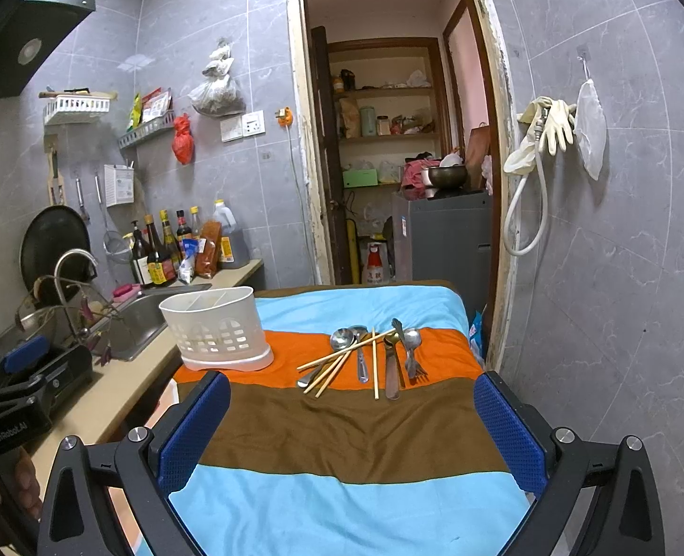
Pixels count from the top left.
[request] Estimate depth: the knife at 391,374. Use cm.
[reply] approx. 41.6 centimeters
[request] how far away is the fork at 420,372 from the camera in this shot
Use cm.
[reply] approx. 41.2 centimeters
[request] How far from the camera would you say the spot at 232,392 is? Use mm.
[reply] approx. 399 millimeters
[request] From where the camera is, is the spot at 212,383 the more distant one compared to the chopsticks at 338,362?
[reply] no
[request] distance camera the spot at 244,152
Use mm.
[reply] approx. 937 millimeters
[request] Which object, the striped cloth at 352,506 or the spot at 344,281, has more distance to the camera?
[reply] the spot at 344,281
